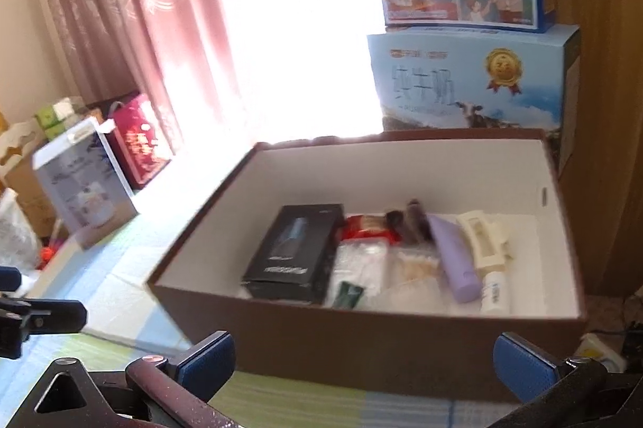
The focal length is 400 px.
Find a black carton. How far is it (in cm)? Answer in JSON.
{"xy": [291, 264], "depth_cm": 40.2}
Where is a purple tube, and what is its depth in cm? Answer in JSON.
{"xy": [458, 264], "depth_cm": 38.3}
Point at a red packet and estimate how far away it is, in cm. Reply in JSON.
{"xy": [138, 140], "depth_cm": 67.3}
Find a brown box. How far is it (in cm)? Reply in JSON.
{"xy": [455, 171], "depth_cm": 43.7}
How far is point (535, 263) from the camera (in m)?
0.40
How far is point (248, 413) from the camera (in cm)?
33.0
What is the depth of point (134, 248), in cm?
56.5
